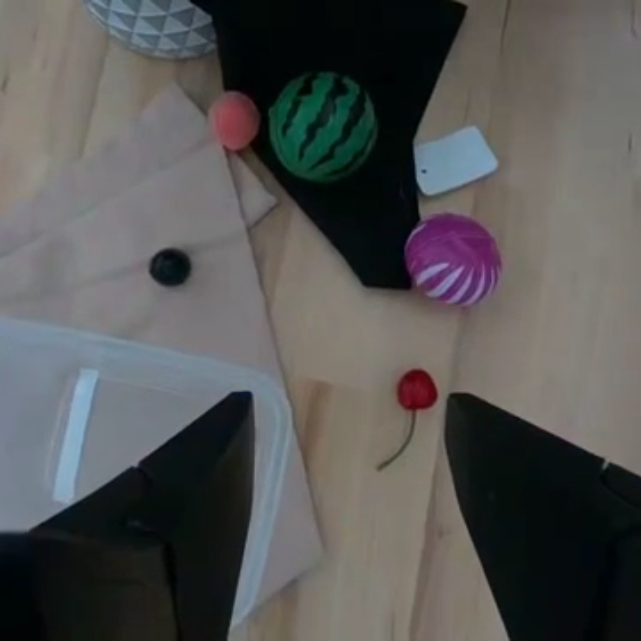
Q: Measured only along the gripper's pointing direction, how far away from the fingertips is the small white scrap?
A: 0.28 m forward.
Q: How far must I push the gripper forward so the fingertips line up with the magenta-purple fruit at column 453, row 260?
A: 0.21 m or so.
Q: Do I correct left or right to get aligned with the translucent lids?
A: I'm going with left.
Q: how far do I still have to push forward to be even with the small cherry
A: 0.20 m along the approach axis.
Q: does the gripper's pointing line pass within 0.051 m of the magenta-purple fruit at column 453, row 260
Yes or no?
A: No
Q: how far left right up down to get on the small white scrap
A: About 0.08 m right and 0.03 m up.
Q: closer to the fingers: the tupperware or the green striped fruit at column 323, row 125
A: The green striped fruit.
Q: Give me the fingertip distance to the black cloth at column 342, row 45.
A: Approximately 0.33 m.
